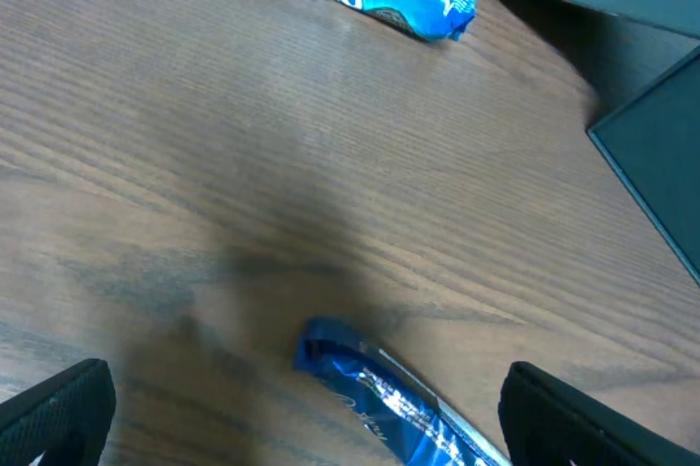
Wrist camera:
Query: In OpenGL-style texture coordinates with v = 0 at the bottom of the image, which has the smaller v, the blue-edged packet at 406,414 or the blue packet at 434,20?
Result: the blue-edged packet
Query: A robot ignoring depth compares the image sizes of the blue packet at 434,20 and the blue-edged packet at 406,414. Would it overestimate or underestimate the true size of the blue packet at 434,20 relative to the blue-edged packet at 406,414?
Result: underestimate
